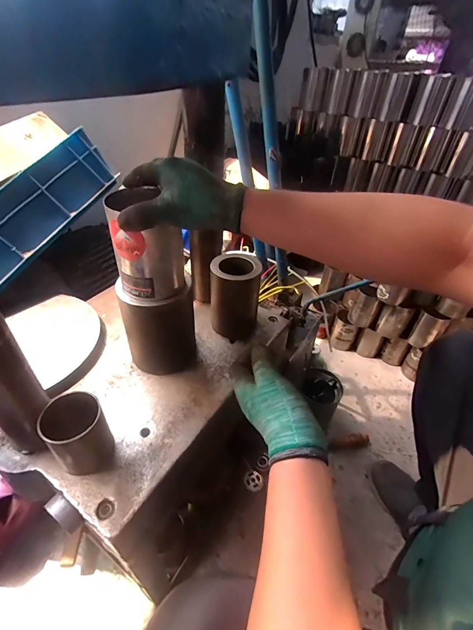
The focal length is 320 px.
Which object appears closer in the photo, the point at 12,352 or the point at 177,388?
the point at 12,352

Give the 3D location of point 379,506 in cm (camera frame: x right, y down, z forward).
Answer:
(34.9, 47.2, 80.2)

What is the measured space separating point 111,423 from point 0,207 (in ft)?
1.47

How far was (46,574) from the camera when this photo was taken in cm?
66.6

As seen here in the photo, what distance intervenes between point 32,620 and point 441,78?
1.97m

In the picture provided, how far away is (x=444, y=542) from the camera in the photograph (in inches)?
14.53

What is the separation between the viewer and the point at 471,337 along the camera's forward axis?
1.771ft

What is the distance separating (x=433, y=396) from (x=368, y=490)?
44.5cm

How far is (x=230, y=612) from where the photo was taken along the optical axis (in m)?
0.32

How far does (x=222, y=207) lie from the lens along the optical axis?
1.151 ft

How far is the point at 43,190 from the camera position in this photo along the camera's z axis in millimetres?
600

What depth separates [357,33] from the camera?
204.1 cm

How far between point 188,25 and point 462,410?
23.98 inches

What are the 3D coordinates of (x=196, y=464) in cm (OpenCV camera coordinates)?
(-9.8, 36.4, 77.2)

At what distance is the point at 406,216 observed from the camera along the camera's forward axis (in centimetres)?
34.2

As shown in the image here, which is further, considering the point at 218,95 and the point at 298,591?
the point at 218,95

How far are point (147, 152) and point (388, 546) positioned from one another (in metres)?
1.26

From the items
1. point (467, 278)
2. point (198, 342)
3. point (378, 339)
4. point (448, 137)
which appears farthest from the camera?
point (448, 137)

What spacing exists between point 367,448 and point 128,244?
862 mm

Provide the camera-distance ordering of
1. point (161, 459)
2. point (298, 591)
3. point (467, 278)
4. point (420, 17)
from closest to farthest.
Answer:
point (298, 591)
point (467, 278)
point (161, 459)
point (420, 17)

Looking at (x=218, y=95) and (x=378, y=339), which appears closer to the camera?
(x=218, y=95)

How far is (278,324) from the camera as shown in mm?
629

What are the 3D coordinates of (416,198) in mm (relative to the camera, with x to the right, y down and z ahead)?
(192, -125, 348)
